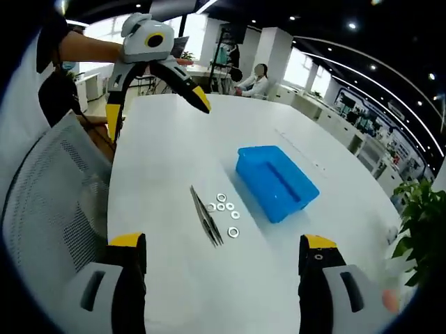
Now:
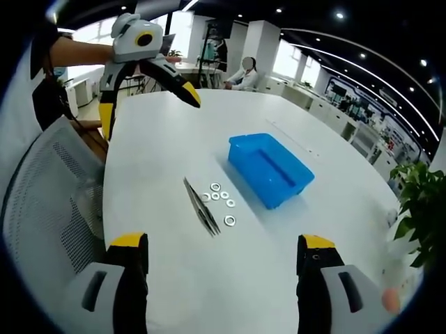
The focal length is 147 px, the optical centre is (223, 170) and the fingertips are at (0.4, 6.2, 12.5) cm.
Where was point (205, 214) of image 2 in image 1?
[209, 224]
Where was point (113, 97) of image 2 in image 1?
[121, 97]
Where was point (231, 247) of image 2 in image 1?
[233, 258]
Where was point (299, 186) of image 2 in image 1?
[303, 201]
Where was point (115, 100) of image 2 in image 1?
[122, 101]
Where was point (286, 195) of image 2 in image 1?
[290, 210]
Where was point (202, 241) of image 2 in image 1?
[205, 250]
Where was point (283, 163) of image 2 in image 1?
[290, 177]
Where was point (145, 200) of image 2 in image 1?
[150, 204]
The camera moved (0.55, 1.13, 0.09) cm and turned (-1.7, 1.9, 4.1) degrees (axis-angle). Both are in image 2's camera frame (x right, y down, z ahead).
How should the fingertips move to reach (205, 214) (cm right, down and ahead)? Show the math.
Match in image 1: (209, 224)
Lens distortion: small
Corrected for the turn = (209, 224) rotated by (1.7, -1.9, -4.1) degrees = (208, 220)
Parallax in y = 220 - 214 = 6 px, too small to triangulate
Estimated depth ≈ 22.6 cm
Right of the camera ≈ -3.0 cm
Down from the camera ≈ 7.0 cm
From the fingertips = (right, down, depth) - fingertips = (-3.0, 7.0, 22.6) - (0.4, 6.2, 12.5) = (-3.4, 0.8, 10.1) cm
Would the fingertips close on that exact spot? no
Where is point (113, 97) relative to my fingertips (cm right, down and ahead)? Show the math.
Match in image 1: (121, 97)
Lens distortion: too large to triangulate
Estimated depth ≈ 13.3 cm
Right of the camera ≈ -14.2 cm
Down from the camera ≈ -9.5 cm
From the fingertips = (right, down, depth) - fingertips = (-14.2, -9.5, 13.3) - (0.4, 6.2, 12.5) = (-14.6, -15.7, 0.8) cm
Would the fingertips close on that exact spot? no
